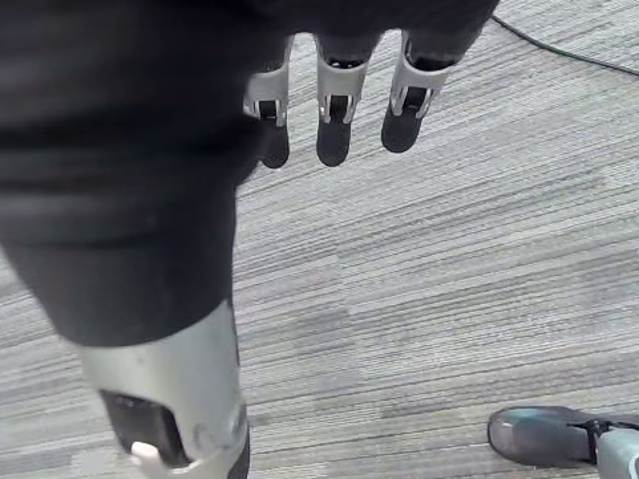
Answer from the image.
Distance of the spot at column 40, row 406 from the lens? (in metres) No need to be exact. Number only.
0.78
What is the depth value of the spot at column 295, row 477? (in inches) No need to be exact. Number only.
22
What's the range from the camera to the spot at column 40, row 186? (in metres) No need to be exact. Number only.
0.04
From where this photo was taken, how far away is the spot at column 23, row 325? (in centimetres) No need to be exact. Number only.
89
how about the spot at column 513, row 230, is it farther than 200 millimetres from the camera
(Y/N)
Y
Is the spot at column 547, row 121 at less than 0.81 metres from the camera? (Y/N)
Y
